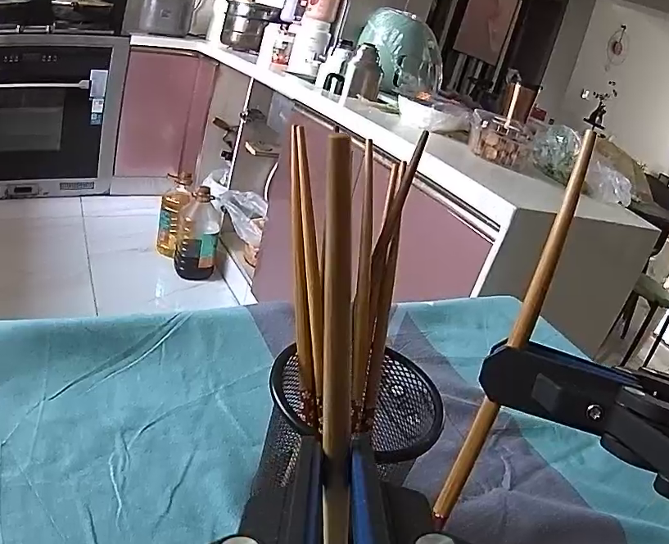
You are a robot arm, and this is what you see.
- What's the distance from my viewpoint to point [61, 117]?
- 1.96 metres
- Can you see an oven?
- Yep
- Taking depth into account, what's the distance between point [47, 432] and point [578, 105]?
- 4.96 metres
